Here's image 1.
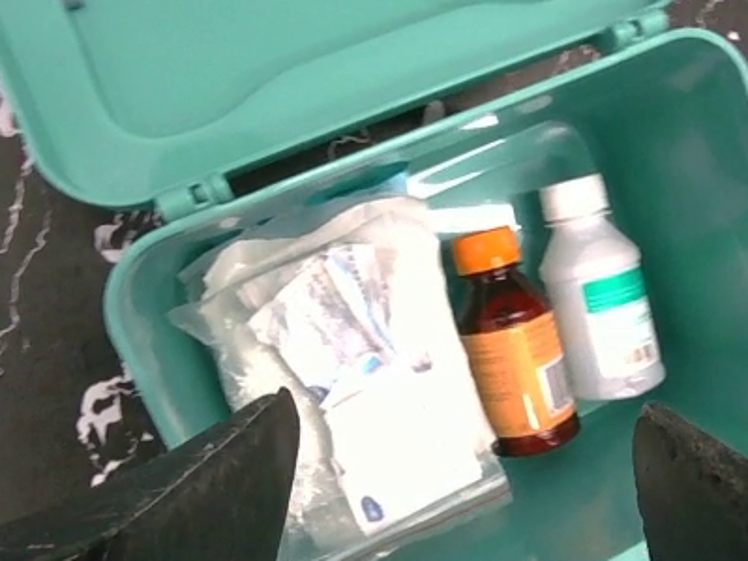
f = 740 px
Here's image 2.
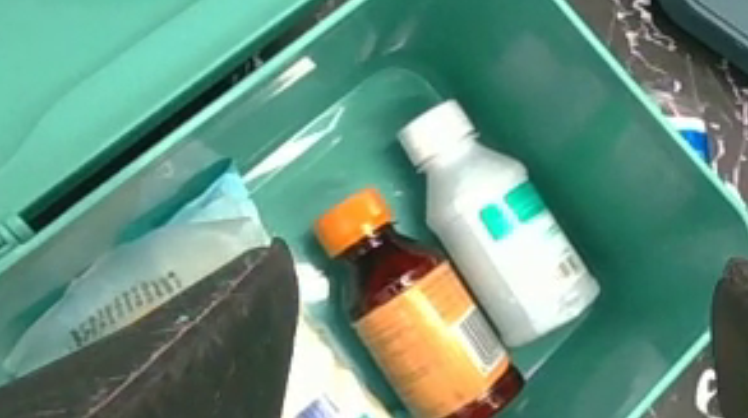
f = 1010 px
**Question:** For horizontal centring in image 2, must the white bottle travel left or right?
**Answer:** left

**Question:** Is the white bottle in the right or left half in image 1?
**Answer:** right

